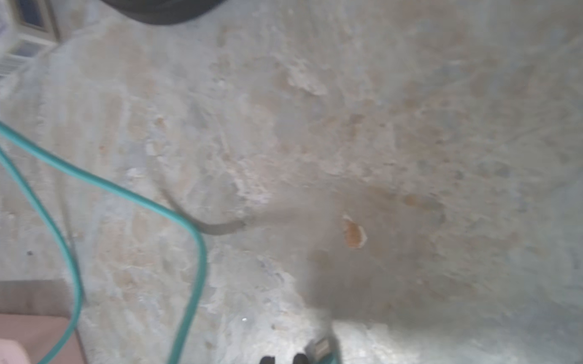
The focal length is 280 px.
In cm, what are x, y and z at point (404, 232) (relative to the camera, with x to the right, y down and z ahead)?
(3.7, 1.6, 9.4)

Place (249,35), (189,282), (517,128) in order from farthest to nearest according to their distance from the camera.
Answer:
(189,282) > (249,35) > (517,128)

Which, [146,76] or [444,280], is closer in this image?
[444,280]

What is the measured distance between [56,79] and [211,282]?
4.79 inches

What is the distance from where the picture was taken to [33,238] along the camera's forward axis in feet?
0.551

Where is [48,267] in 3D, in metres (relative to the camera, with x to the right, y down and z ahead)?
(-0.151, 0.050, 0.167)

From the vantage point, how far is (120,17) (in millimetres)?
122

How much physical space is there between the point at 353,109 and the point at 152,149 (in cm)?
8.9

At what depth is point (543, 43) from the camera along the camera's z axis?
78 mm

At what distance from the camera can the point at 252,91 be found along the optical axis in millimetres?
107

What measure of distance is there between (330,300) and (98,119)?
0.430ft

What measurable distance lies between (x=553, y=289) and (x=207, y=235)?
12.0cm

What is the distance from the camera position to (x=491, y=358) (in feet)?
0.293

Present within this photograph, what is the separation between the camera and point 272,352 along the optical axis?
0.117 meters

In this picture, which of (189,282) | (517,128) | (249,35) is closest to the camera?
(517,128)

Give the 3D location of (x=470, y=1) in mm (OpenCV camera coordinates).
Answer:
(48, -45, 82)

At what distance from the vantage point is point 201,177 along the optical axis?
0.391ft

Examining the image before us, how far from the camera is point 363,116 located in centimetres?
9.5

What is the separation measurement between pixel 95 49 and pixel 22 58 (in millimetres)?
42

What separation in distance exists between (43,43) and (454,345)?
0.670 ft

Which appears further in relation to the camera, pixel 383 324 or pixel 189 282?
pixel 189 282

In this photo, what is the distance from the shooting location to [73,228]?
154 mm

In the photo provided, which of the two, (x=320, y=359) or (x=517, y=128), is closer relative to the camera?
(x=517, y=128)
